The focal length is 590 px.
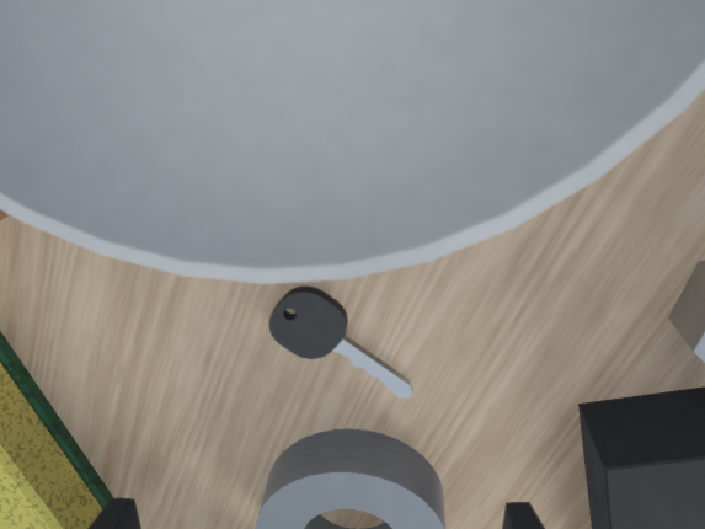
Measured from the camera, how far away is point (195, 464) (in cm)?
20.9

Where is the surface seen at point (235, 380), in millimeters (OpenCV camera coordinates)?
(-38, 38, 191)

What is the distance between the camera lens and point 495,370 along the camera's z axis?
0.593ft

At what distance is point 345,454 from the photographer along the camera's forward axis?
0.18 meters

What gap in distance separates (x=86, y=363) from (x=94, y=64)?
0.11 metres

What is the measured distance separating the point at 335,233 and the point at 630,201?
88mm

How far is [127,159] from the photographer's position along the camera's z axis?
12.0 centimetres

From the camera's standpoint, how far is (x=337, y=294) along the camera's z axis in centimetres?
17.3

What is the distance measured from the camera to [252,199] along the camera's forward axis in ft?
0.39

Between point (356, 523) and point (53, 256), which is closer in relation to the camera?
point (53, 256)

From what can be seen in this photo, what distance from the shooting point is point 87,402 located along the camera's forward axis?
200 millimetres

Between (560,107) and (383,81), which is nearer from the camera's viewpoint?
(560,107)

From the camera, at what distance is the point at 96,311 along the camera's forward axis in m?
0.18

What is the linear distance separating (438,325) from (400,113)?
73 mm

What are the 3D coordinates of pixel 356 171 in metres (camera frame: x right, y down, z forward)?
(0.001, -0.019, 0.121)

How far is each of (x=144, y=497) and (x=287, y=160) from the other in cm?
15.7
